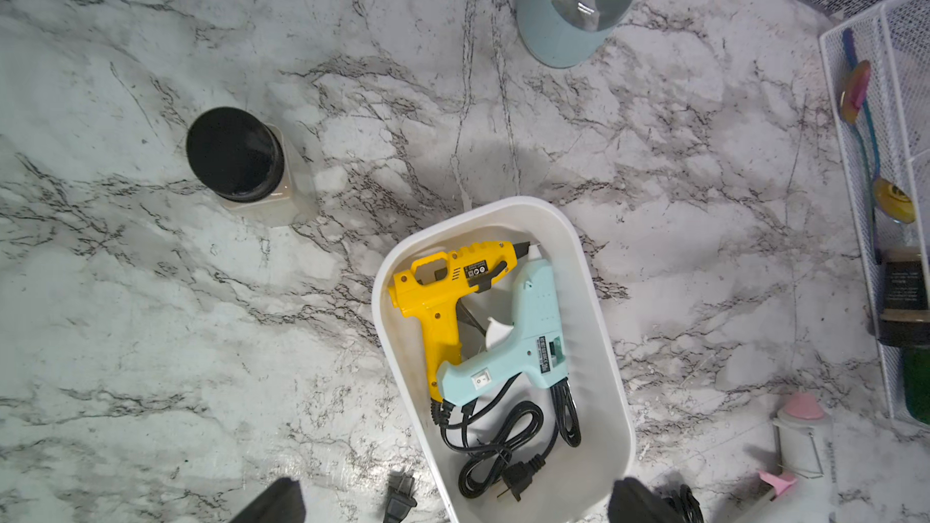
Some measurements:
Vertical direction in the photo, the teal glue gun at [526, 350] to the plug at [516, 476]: down.
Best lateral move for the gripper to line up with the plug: right.
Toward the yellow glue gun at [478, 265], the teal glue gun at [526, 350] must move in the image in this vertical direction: up.
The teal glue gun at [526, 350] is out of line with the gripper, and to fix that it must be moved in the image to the left.
